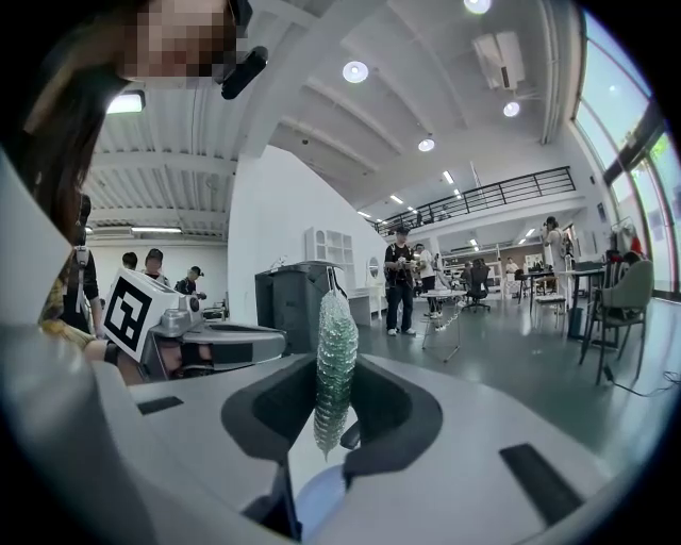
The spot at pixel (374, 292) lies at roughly 3276 mm from the camera.
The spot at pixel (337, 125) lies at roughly 3936 mm from the camera.
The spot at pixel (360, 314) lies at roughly 2878 mm from the camera.
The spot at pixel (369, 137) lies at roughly 4490 mm from the camera.
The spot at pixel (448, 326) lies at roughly 2236 mm from the camera.
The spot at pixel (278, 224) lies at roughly 2366 mm from the camera.
